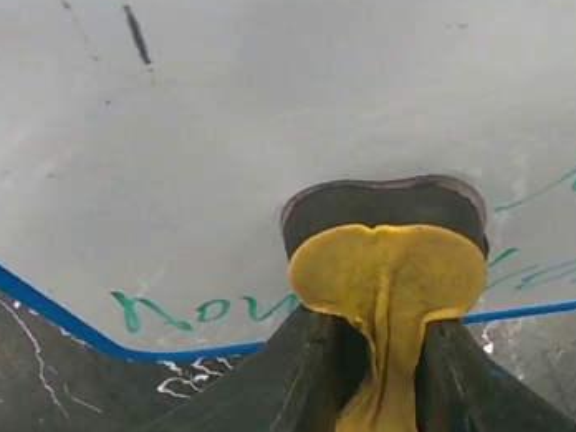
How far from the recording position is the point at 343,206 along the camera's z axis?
12.0cm

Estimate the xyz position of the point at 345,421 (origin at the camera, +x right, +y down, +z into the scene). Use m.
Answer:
(0.012, 0.041, 0.141)

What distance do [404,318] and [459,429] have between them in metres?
0.05

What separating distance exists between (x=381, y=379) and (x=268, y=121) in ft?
0.18

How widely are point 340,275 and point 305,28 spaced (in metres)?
0.04

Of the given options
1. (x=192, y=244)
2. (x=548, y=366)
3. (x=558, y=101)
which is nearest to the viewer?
(x=558, y=101)

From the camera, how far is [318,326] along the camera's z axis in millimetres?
122

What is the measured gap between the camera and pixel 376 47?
9.8cm

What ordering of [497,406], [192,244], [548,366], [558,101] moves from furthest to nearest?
[548,366], [192,244], [558,101], [497,406]

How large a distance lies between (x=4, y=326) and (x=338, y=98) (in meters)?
0.16

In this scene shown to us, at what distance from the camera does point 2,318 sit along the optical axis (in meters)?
0.23

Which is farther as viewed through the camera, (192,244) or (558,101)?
(192,244)

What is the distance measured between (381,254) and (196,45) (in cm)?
4.5

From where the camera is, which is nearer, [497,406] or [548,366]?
[497,406]

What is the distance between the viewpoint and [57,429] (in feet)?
0.75

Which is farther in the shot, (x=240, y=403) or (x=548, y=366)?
(x=548, y=366)

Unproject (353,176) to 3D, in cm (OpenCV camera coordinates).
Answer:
(1.2, -0.7, 12.2)

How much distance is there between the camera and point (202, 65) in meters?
0.10

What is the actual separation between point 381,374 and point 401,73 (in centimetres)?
5.9

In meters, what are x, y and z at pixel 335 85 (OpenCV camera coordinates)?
(0.007, -0.019, 0.104)

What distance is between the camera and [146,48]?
97 millimetres

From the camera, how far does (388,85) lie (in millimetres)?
104

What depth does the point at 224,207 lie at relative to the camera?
0.13 m
